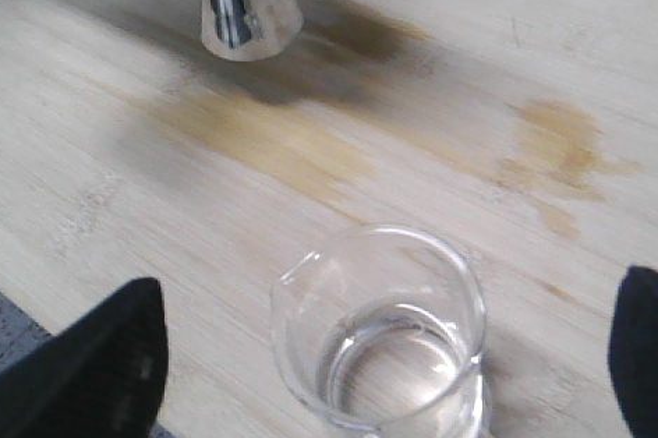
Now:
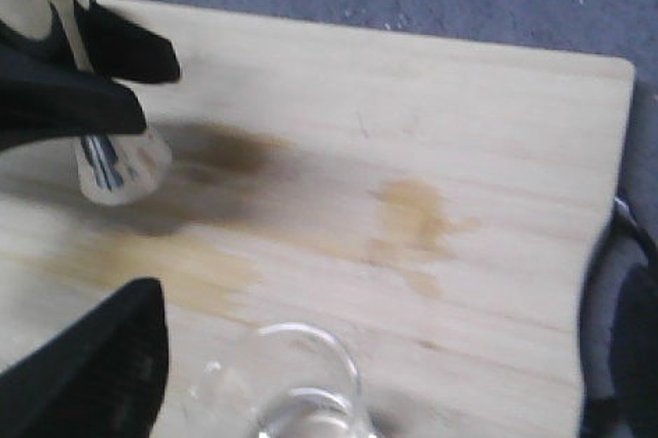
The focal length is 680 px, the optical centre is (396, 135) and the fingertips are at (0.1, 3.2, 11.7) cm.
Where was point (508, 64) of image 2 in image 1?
out of view
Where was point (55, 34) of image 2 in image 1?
out of view
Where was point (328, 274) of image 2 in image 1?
[448, 185]
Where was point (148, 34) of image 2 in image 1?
out of view
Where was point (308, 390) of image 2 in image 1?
[409, 305]
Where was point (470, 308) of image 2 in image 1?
[611, 261]
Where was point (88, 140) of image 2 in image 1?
out of view
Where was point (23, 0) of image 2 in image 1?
out of view
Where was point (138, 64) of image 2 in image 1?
out of view
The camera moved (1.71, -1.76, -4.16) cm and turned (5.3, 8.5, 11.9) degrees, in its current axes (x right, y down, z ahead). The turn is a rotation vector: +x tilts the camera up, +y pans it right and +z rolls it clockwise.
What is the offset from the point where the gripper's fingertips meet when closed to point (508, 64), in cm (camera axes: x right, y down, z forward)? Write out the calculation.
Same point in image 1: out of view, so can't triangulate
Depth ≈ 36.4 cm
Right of the camera = (x − centre x) × depth / focal length = (508 − 396) × 36.4 / 680 = 6.0 cm
Down from the camera = (y − centre y) × depth / focal length = (64 − 135) × 36.4 / 680 = -3.8 cm
Offset = (right, down, depth) − fingertips = (6.0, -3.8, 36.4) − (0.1, 3.2, 11.7) = (5.9, -7.0, 24.7) cm
Between the fingers? no
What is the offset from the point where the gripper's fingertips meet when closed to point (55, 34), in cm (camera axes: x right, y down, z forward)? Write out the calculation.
Same point in image 1: out of view, so can't triangulate
Depth ≈ 23.9 cm
Right of the camera = (x − centre x) × depth / focal length = (55 − 396) × 23.9 / 680 = -12.0 cm
Down from the camera = (y − centre y) × depth / focal length = (34 − 135) × 23.9 / 680 = -3.5 cm
Offset = (right, down, depth) − fingertips = (-12.0, -3.5, 23.9) − (0.1, 3.2, 11.7) = (-12.1, -6.7, 12.2) cm
Between the fingers? no
